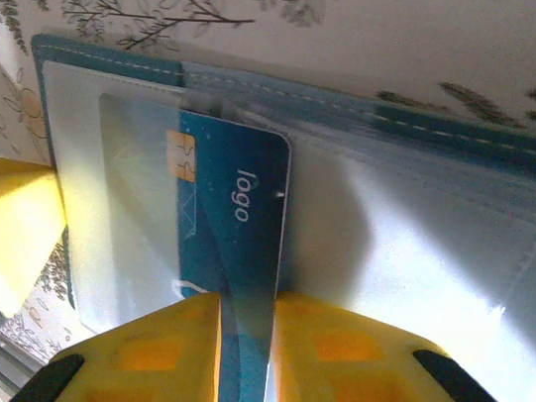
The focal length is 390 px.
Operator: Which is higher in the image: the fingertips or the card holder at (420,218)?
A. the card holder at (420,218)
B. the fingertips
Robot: A
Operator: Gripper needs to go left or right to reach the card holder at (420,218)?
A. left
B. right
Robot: B
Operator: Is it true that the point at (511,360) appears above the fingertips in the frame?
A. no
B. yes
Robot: A
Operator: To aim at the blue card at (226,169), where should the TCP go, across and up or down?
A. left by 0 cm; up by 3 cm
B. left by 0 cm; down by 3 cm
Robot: A
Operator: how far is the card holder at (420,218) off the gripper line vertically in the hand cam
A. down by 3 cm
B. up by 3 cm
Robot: B
